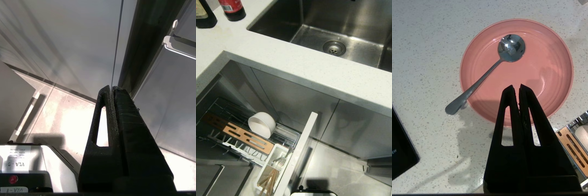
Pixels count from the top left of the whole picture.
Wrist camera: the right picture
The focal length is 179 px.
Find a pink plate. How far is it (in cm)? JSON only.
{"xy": [538, 57], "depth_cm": 32.9}
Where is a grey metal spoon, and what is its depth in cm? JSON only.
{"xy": [484, 78], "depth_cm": 33.2}
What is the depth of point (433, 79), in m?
0.360
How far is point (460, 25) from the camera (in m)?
0.376
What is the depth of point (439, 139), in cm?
33.3
